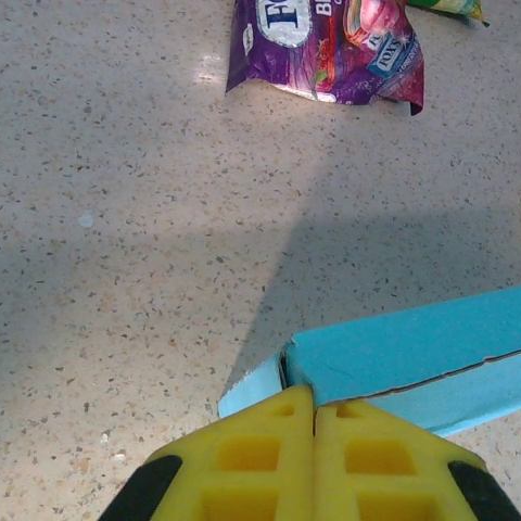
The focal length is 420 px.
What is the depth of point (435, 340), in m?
0.12
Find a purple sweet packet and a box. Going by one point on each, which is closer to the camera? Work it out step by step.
Purple sweet packet: pixel (319, 49), depth ≈ 27.7 cm
Box: pixel (449, 366), depth ≈ 11.2 cm
Compare the depths: 11.2 < 27.7
Answer: box
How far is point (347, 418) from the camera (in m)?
0.08
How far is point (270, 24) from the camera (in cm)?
26.1
